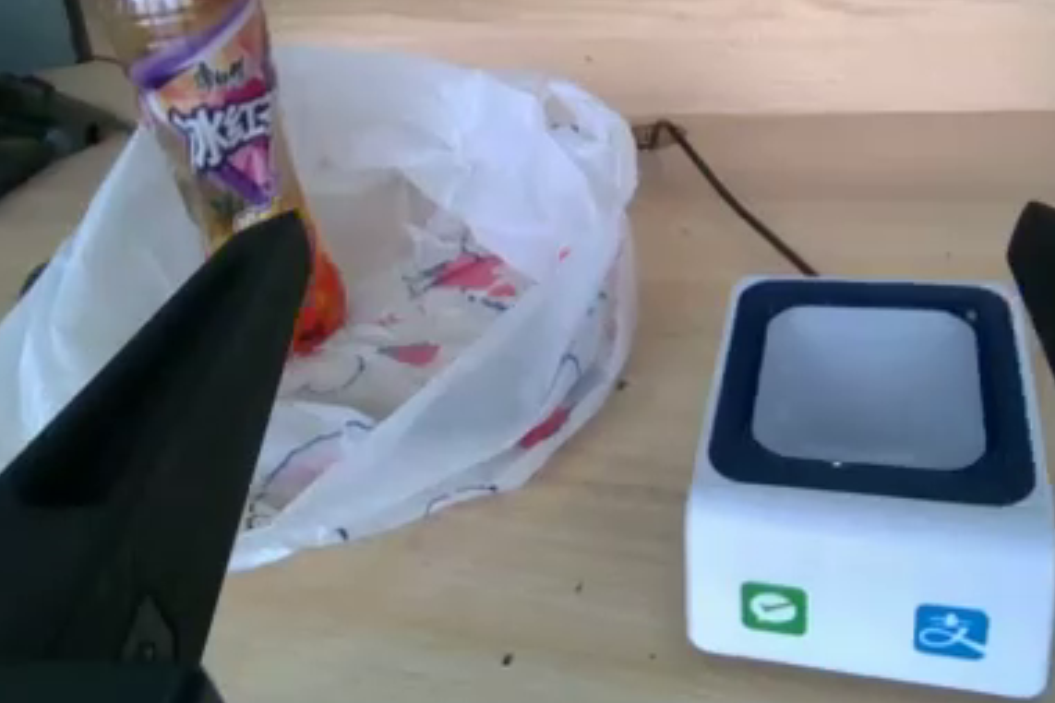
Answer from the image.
### To grasp the scanner, what opening width is needed (centimetres)? Roughly is fine. Say it as you would aloud.
Ten centimetres.

### depth of the bottle
Give it in centimetres. Roughly is fine. Say it as you would aloud.
Thirty-nine centimetres.

